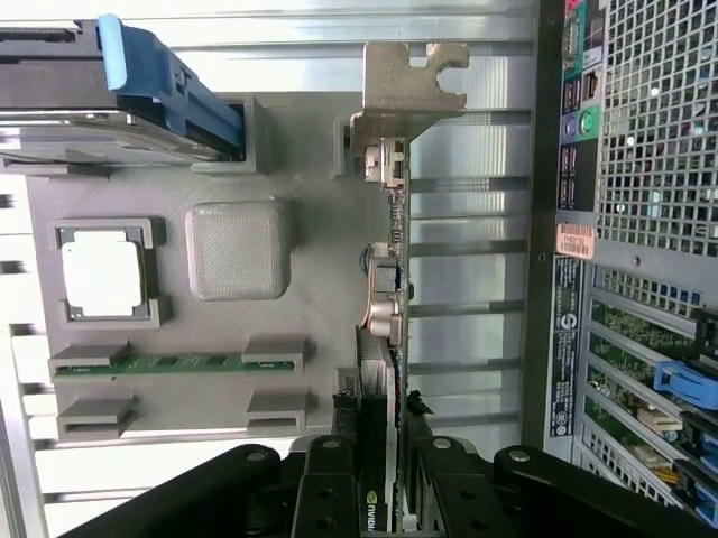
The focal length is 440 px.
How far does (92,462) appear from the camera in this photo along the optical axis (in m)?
0.295

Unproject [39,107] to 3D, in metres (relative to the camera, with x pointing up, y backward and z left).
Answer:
(0.042, -0.110, 0.080)

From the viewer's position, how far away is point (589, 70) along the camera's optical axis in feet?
0.727

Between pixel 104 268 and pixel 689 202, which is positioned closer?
pixel 689 202

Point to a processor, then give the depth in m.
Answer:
[102,270], 0.250 m

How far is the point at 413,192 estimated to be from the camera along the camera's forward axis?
0.273 m

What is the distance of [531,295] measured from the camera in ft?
0.896

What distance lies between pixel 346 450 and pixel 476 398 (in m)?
0.217

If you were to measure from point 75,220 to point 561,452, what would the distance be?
1.092 ft

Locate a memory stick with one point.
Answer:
(168, 364)

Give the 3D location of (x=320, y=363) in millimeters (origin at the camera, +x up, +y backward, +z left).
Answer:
(-57, -284, 24)

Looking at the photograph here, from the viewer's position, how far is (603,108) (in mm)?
213

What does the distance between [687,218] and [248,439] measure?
27.3 centimetres

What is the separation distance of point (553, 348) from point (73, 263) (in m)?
0.291

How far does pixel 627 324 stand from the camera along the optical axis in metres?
0.222

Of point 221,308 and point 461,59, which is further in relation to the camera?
point 221,308

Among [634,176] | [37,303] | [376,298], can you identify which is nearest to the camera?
[376,298]

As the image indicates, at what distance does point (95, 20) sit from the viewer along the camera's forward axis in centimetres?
10.9

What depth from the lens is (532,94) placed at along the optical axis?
0.253 m
